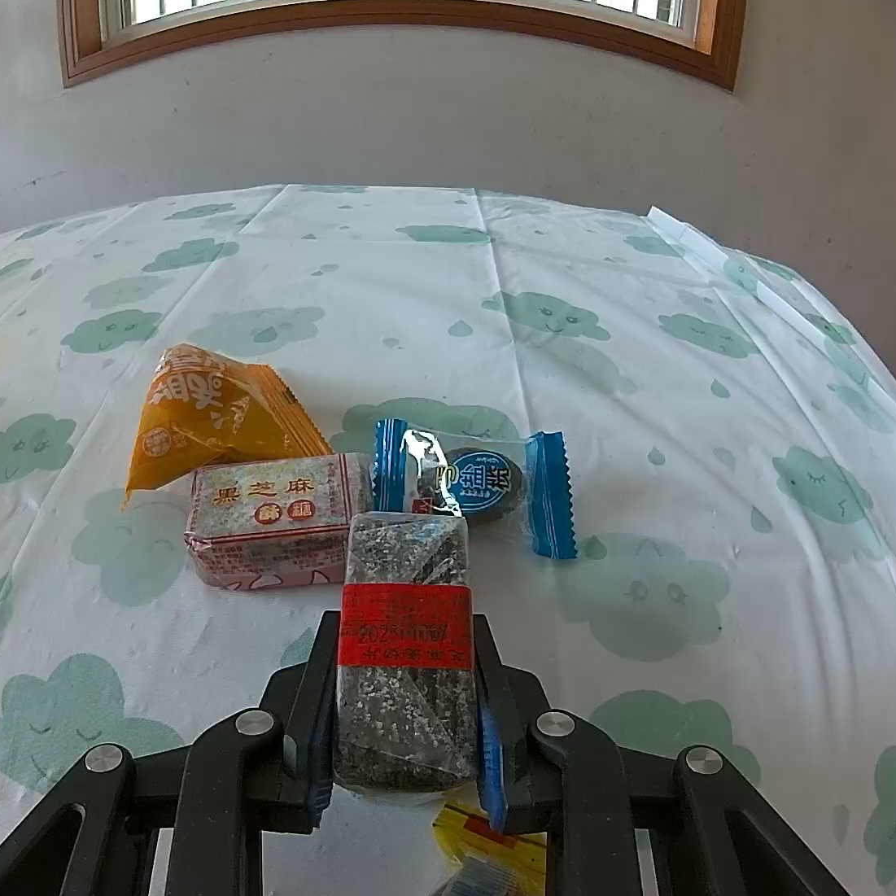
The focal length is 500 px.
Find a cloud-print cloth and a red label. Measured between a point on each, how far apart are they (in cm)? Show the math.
Cloud-print cloth: pixel (789, 587), depth: about 14.0 cm
Red label: pixel (391, 624), depth: about 9.6 cm
Gap in the image plane: about 14.4 cm
Depth gap = 14.0 - 9.6 = 4.4 cm
Distance = sqrt(gap in the image plane^2 + depth gap^2) = sqrt(14.4^2 + 4.4^2) = 15.1 cm
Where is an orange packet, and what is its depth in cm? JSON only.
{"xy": [211, 408], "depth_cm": 15.0}
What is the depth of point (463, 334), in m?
0.23
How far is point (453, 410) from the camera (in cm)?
19.3
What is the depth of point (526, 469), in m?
0.15
